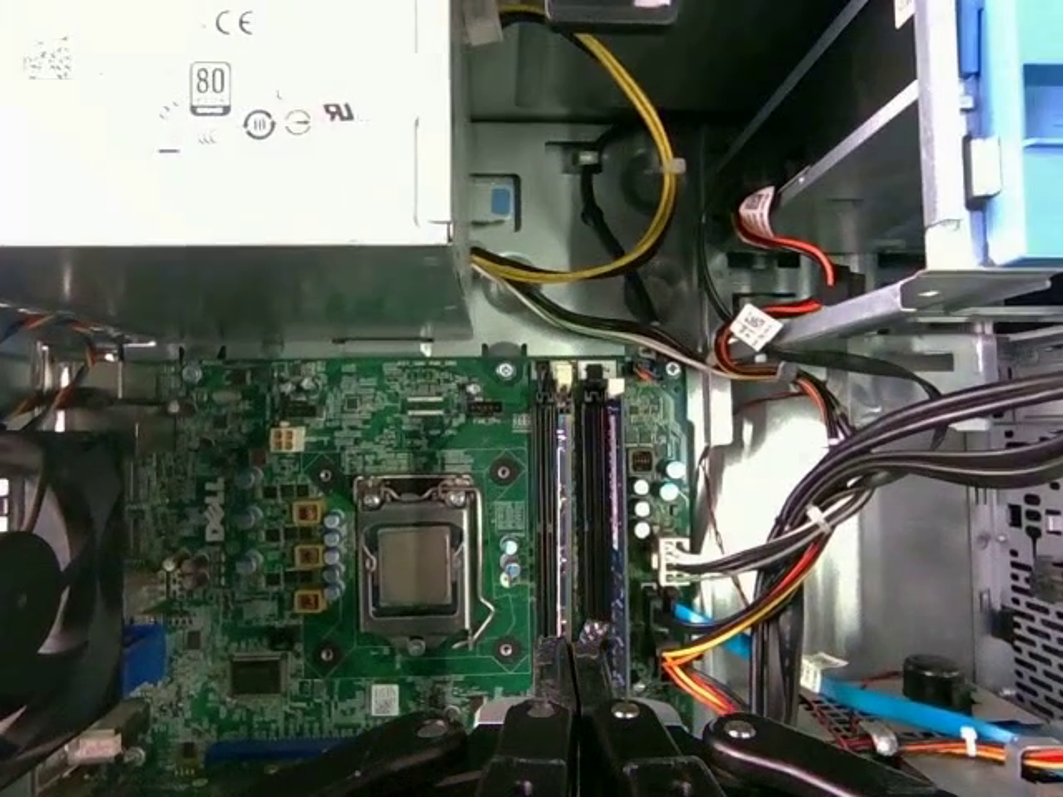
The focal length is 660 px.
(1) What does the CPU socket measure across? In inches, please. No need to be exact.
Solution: 2
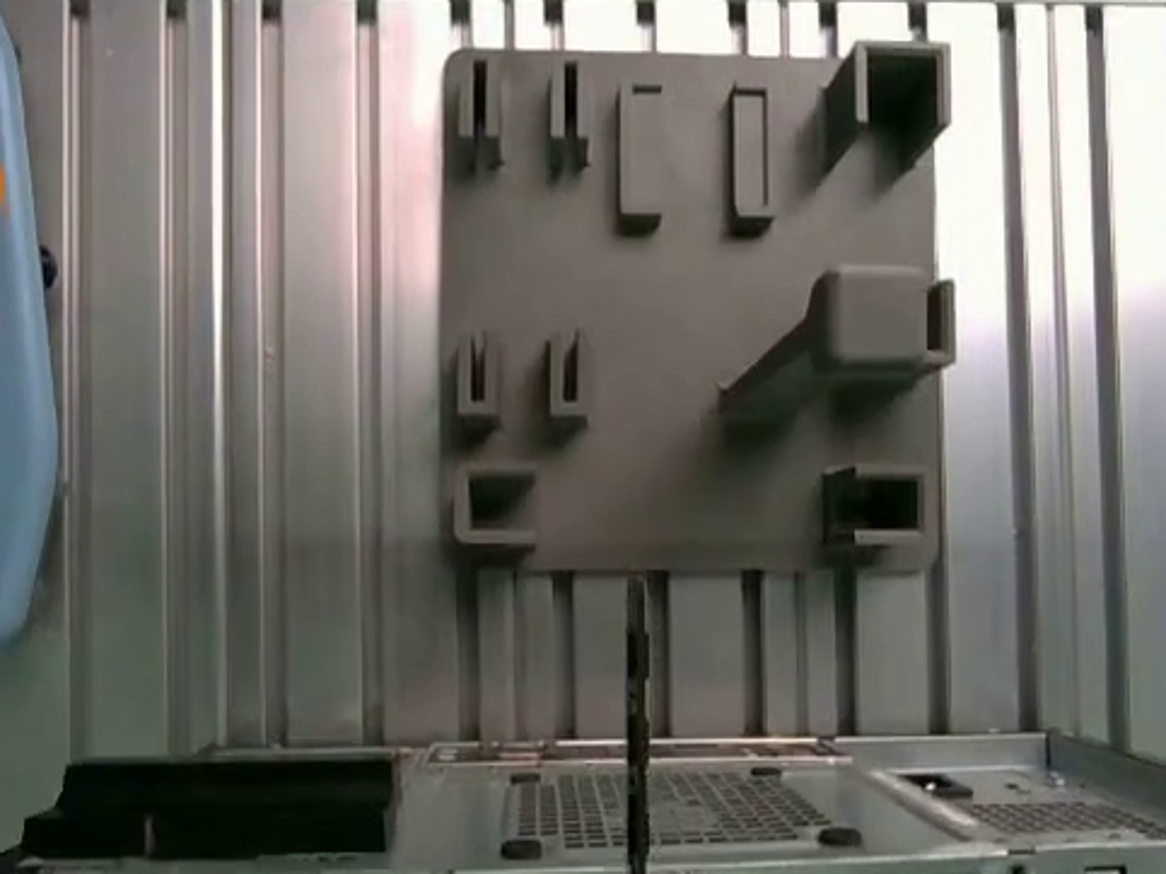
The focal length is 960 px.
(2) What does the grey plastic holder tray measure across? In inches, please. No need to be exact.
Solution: 8
